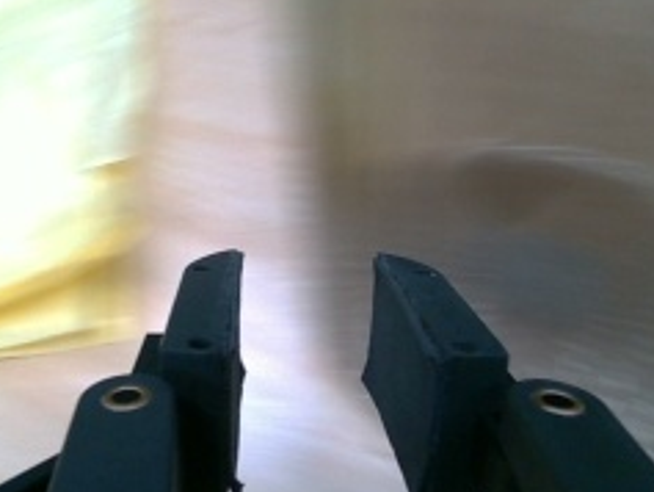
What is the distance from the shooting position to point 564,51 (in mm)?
346

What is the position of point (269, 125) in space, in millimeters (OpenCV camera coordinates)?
(-29, -59, 295)

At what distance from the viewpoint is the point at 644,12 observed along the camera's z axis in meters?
0.376

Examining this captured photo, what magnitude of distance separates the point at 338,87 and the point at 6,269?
18.8 centimetres

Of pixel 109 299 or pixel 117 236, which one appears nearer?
pixel 109 299

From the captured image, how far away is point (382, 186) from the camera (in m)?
0.263

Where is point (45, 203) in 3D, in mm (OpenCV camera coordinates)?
(-125, -19, 255)

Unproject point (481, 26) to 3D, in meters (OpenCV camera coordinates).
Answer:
(0.089, -0.128, 0.367)

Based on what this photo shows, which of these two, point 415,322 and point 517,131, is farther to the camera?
point 517,131

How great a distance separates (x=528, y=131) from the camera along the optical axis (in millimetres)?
291

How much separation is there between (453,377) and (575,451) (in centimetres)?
1.6

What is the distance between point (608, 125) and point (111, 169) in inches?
9.09

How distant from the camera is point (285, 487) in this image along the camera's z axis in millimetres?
168

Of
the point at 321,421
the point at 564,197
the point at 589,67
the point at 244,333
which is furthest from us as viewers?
the point at 589,67

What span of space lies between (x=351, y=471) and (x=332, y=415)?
18 millimetres

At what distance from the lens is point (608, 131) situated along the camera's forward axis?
0.291 m

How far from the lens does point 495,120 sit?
298 millimetres

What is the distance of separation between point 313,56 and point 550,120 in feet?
0.429

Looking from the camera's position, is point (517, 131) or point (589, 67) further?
point (589, 67)

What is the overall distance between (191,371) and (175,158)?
0.721 ft

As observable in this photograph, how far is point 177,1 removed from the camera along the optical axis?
0.401 meters

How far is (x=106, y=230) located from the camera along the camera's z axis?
0.796 ft

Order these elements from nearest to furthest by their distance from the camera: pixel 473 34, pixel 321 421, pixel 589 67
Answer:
pixel 321 421, pixel 589 67, pixel 473 34
